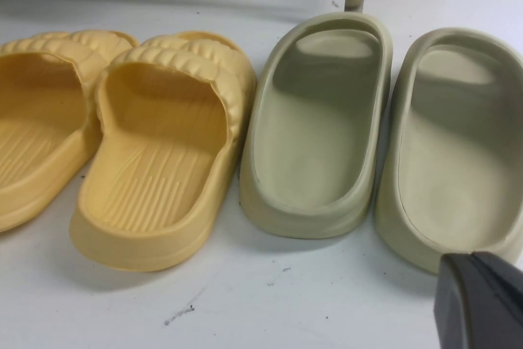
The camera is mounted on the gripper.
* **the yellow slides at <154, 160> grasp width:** 93 mm
